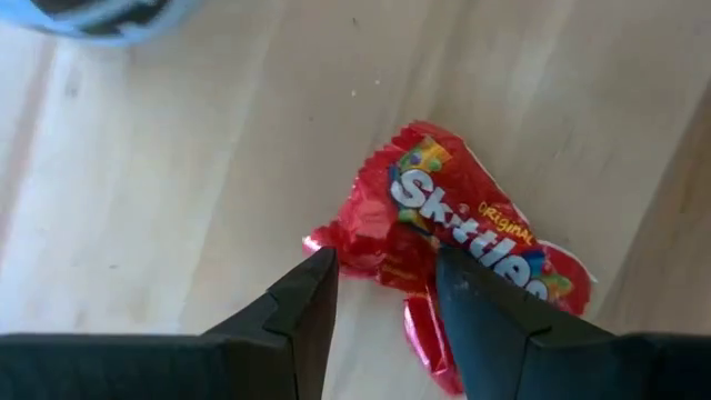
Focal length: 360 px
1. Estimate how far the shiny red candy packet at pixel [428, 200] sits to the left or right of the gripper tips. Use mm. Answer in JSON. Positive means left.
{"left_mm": -11}
